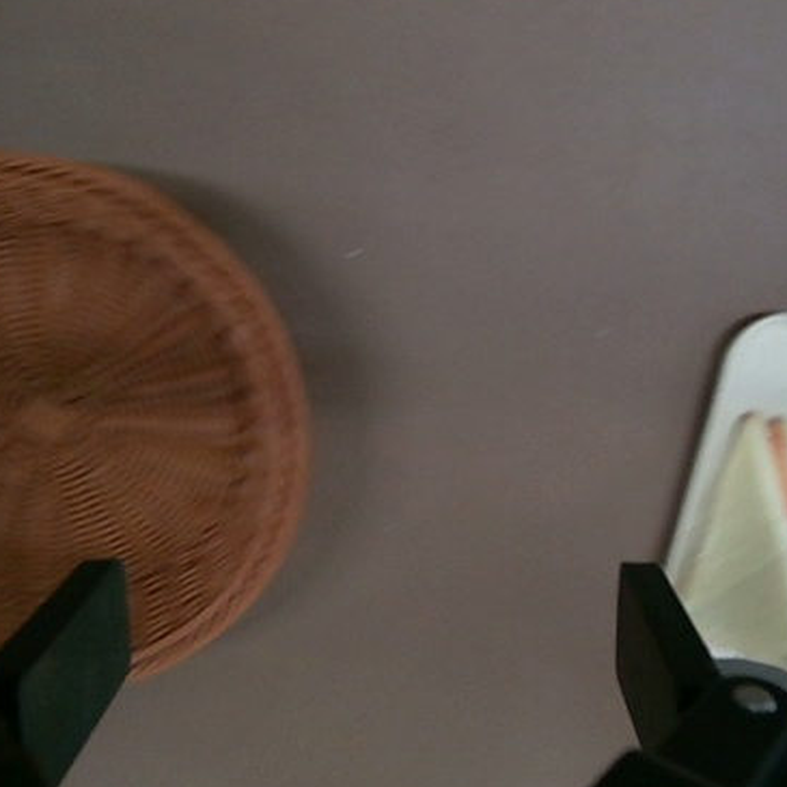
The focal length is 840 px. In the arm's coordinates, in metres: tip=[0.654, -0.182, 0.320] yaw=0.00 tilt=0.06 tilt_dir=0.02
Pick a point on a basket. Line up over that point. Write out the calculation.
Basket: at (20, 376)
Where the gripper would land: (381, 308)
Error right in the image ≈ -0.200 m
Error up in the image ≈ -0.032 m
Image right, in the arm's axes = (cos(yaw), sin(yaw)) = (cos(0.00), sin(0.00)) = (1.000, 0.000)
Image up, in the arm's axes = (-sin(yaw), cos(yaw)) = (0.000, 1.000)
Move = error right * image right + error up * image up = -0.200 * (1.000, 0.000) + (-0.032) * (0.000, 1.000) = (-0.200, -0.032) m
Target = tip + move = (0.654, -0.182) + (-0.200, -0.032) = (0.454, -0.214) m
Length of the move = sqrt((-0.200)^2 + (-0.032)^2) = 0.203 m
Lined up to begin with (within 0.02 m)? 0.203 >= 0.02, so no
